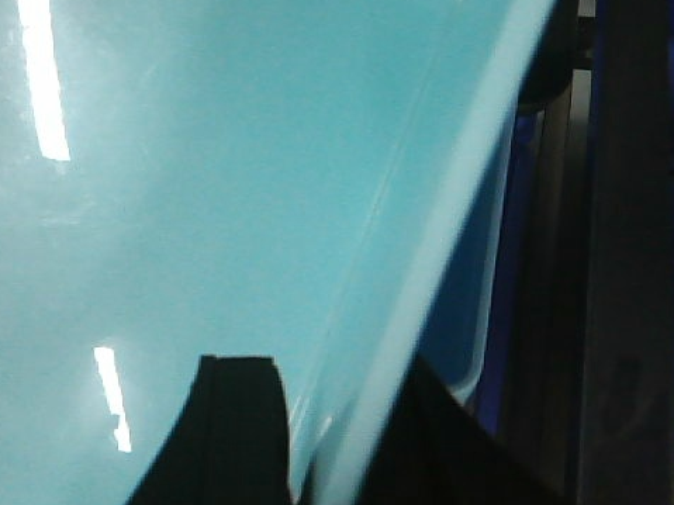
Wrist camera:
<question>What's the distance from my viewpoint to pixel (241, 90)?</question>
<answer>196 millimeters</answer>
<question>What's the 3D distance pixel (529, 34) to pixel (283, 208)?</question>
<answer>98 millimeters</answer>
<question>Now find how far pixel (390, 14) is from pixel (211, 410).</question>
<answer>149 millimeters</answer>
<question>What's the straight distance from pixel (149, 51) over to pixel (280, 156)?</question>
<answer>48 millimeters</answer>
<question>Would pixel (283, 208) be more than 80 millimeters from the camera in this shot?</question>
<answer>Yep</answer>
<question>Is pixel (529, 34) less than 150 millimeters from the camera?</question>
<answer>Yep</answer>
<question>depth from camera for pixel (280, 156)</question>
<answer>197 millimeters</answer>
